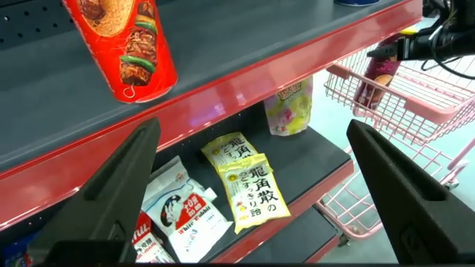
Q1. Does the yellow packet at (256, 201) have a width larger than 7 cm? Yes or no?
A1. yes

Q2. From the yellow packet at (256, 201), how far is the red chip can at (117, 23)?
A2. 48.5 cm

